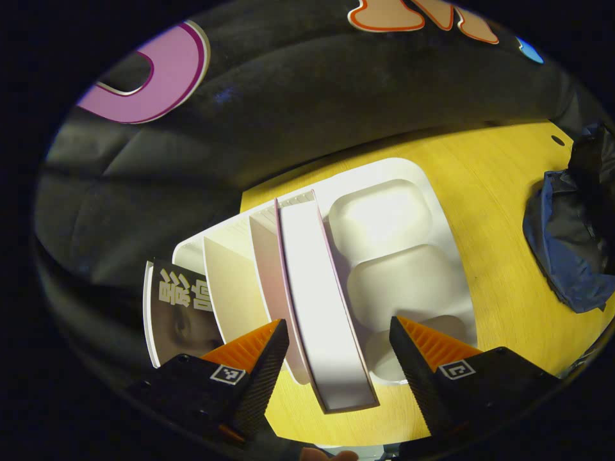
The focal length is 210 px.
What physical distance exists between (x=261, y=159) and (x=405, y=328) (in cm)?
37.0

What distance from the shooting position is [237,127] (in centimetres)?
26.7

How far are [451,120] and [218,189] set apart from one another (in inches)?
21.48

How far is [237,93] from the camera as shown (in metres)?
0.206

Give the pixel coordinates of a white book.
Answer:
[323,301]

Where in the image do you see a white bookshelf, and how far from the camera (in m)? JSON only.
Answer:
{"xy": [399, 173], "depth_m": 0.184}

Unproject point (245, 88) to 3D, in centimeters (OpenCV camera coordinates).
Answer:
(-9.2, -21.1, 20.0)

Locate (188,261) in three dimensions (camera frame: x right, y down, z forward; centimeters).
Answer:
(-18.5, 5.2, 27.4)

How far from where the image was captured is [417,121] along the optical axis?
317 millimetres

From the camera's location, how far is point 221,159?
0.328 metres

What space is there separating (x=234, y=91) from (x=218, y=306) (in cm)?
31.2

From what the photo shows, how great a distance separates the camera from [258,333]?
119 mm

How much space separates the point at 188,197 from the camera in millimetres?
393

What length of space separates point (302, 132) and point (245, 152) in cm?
10.8

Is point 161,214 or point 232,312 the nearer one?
point 232,312

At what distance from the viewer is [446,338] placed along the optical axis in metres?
0.083

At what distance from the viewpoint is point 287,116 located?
0.894 ft

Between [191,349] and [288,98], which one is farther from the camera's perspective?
[288,98]

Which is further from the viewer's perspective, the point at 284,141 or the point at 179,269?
the point at 284,141
